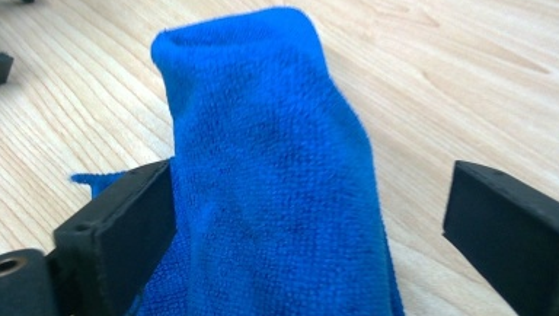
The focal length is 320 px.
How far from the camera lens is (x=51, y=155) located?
168 mm

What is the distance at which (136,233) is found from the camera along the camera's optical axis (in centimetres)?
7.2

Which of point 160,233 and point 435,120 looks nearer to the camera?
point 160,233

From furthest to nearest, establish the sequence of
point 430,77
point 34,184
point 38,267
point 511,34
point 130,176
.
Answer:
point 511,34 → point 430,77 → point 34,184 → point 130,176 → point 38,267

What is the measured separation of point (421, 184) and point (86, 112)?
0.19 metres

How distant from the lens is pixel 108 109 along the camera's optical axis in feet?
0.61

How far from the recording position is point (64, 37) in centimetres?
22.5

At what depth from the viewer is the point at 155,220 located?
0.268 feet

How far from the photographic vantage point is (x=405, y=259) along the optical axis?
0.13 meters

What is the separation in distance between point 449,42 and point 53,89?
25.6cm

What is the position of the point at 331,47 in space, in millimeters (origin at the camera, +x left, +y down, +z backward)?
(-34, -74, -209)

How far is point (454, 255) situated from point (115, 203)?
13.0 cm

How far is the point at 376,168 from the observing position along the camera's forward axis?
0.16m

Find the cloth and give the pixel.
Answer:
(271, 176)

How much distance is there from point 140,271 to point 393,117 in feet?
0.48

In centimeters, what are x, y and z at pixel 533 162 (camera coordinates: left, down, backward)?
(-12.7, 0.2, -15.6)

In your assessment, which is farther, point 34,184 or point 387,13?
point 387,13

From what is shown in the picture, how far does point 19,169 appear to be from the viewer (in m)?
0.16
